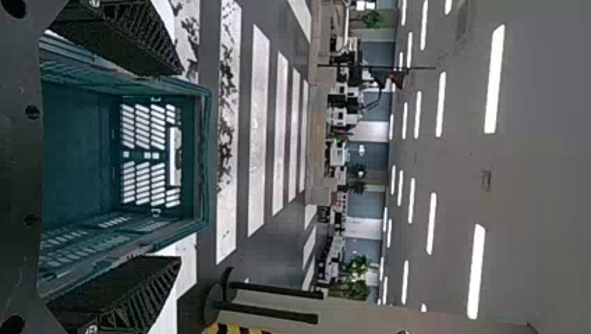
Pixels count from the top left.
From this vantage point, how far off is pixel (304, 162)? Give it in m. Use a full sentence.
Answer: From where the picture was taken, pixel (304, 162) is about 6.418 m away.
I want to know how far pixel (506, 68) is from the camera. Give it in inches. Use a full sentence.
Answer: Pixel (506, 68) has a depth from the camera of 133.5 in.
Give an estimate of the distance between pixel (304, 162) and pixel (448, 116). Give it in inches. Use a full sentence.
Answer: The distance from pixel (304, 162) to pixel (448, 116) is 113.5 in.
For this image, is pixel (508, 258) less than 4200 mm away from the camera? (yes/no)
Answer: yes
